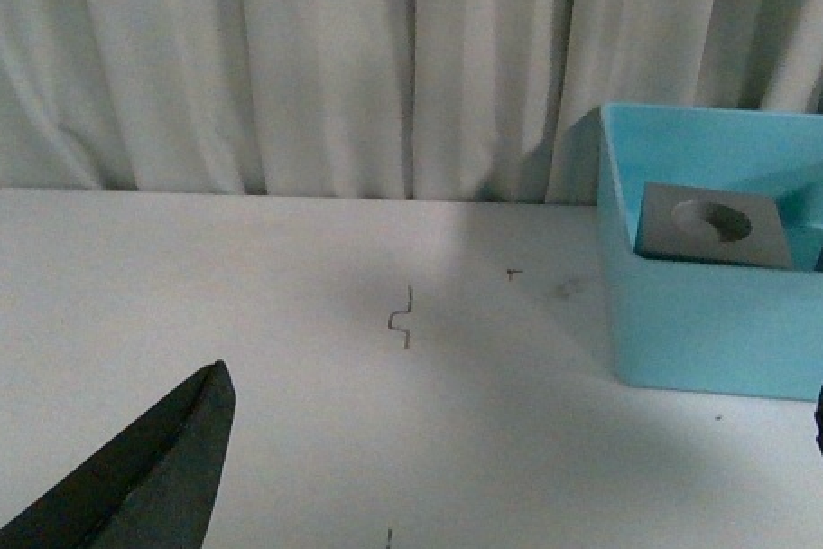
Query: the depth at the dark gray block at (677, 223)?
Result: 484 millimetres.
